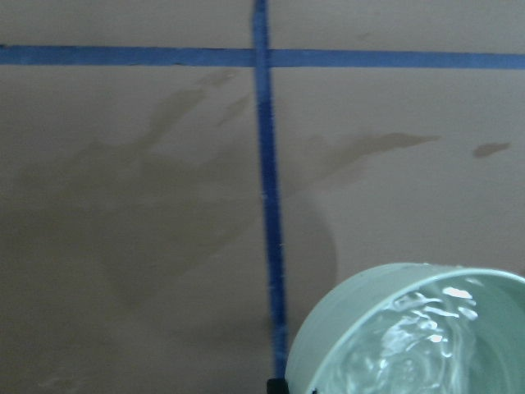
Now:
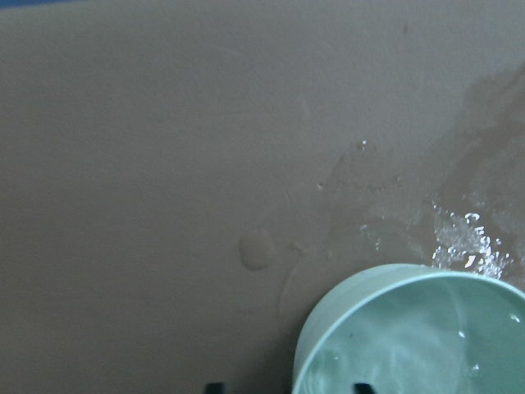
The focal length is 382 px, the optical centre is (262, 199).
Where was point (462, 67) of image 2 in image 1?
out of view
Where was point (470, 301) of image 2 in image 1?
out of view
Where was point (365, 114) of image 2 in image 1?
out of view
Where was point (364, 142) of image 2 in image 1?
out of view
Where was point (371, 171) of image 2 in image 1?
out of view
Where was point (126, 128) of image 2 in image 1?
out of view
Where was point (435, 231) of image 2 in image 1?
out of view
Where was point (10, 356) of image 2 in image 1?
out of view
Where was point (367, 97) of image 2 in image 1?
out of view
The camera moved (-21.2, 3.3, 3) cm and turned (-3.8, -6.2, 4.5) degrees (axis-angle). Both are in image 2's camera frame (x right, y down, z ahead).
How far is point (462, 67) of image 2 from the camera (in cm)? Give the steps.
In image 1: out of view, so can't triangulate
Depth ≈ 17.9 cm
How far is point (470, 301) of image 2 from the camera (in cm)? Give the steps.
In image 1: out of view, so can't triangulate
Depth ≈ 18.2 cm
